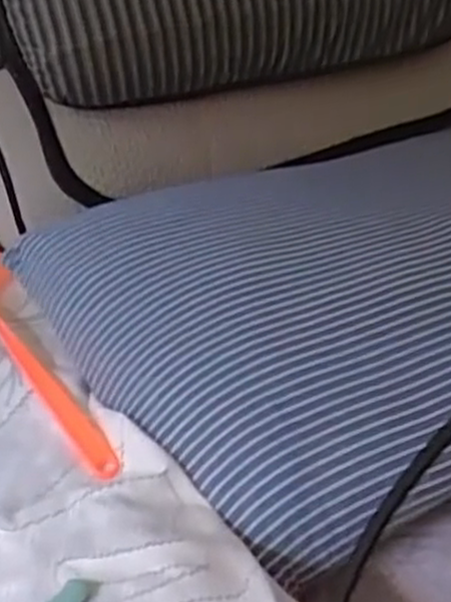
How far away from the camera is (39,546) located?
1.704 feet

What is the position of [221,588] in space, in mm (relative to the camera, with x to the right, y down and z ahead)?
(-3, 168, 480)

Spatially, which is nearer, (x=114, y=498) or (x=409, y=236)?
(x=114, y=498)

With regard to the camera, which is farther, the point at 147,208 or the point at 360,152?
the point at 360,152

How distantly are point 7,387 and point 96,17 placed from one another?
353 millimetres

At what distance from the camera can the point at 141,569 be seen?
49.0 centimetres

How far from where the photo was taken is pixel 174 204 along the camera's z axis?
2.709 ft

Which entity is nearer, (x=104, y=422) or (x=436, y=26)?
(x=104, y=422)

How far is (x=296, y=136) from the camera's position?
0.909 meters

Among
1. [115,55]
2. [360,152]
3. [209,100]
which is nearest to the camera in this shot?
[115,55]

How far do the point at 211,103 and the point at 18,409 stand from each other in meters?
0.399

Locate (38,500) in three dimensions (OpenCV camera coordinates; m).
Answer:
(-0.132, 0.140, 0.561)

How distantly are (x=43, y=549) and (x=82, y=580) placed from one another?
0.149 feet

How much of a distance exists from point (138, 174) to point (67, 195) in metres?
0.082

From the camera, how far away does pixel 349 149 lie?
0.952 m

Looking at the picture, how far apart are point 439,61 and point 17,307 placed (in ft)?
1.990

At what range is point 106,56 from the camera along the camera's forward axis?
754 mm

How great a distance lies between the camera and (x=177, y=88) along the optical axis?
32.67 inches

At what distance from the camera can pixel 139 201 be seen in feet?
2.642

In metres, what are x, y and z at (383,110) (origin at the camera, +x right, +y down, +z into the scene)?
(0.196, -0.236, 0.967)

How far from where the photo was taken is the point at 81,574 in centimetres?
49.0

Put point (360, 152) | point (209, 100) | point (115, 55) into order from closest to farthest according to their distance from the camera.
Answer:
point (115, 55) → point (209, 100) → point (360, 152)

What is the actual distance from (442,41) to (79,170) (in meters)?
0.501
